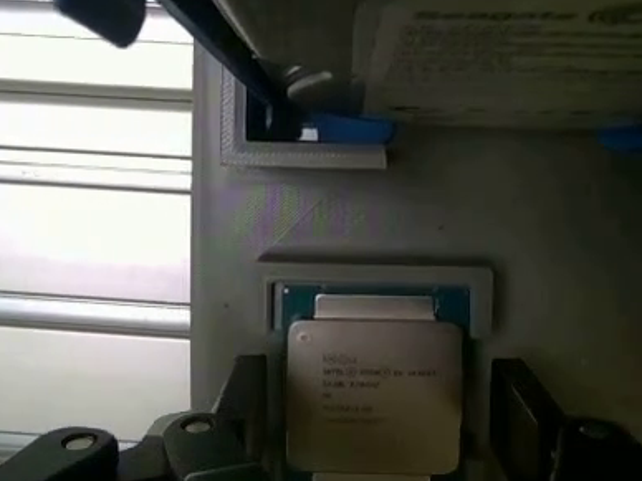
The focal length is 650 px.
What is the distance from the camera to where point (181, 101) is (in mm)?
170

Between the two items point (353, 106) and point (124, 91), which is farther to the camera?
point (124, 91)

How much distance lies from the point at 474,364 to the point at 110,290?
0.322 ft

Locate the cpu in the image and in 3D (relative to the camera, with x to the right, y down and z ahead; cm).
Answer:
(371,392), at (1.2, 3.6, 15.7)

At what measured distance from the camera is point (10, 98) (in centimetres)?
17.2

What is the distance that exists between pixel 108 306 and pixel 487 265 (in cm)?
10.2

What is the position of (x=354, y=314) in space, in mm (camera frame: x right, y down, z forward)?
(8, 17, 156)

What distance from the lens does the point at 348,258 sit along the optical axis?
166 mm

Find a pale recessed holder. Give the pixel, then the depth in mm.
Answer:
[374,280], 158 mm

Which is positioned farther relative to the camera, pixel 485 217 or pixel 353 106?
pixel 485 217

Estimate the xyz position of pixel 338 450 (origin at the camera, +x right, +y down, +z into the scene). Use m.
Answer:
(0.004, 0.050, 0.159)

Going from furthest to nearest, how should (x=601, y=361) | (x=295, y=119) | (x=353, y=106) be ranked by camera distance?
(x=601, y=361), (x=295, y=119), (x=353, y=106)

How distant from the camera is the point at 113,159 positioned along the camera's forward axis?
6.81 inches

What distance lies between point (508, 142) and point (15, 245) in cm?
13.4

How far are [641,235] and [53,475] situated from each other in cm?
14.1

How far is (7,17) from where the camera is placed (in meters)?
0.170

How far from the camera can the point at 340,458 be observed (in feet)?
0.521

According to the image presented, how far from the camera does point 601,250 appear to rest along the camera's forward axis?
0.164 metres

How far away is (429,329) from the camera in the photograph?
156mm
